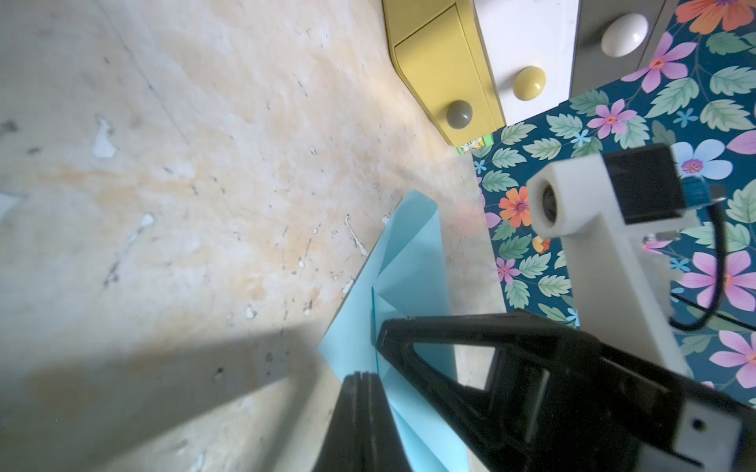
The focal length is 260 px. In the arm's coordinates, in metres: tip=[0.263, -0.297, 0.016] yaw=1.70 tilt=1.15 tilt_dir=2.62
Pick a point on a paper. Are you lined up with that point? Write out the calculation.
Paper: at (400, 286)
Where the gripper would land, going straight down: (339, 382)
Offset right in the picture ≈ 0.041 m
Offset up in the picture ≈ 0.040 m
Picture right, in the arm's axes = (cos(yaw), sin(yaw)) = (cos(1.70), sin(1.70)) = (-0.129, 0.992)
Picture up, in the arm's axes = (-sin(yaw), cos(yaw)) = (-0.992, -0.129)
Move = offset right · picture right + offset up · picture up = 0.041 · (-0.129, 0.992) + 0.040 · (-0.992, -0.129) = (-0.045, 0.036) m
Goal = tip + move = (0.263, -0.297) + (-0.045, 0.036) = (0.218, -0.261) m
Distance to move = √((-0.045)² + 0.036²) = 0.058 m
Lined up (within 0.02 m)? 0.058 ≥ 0.02, so no
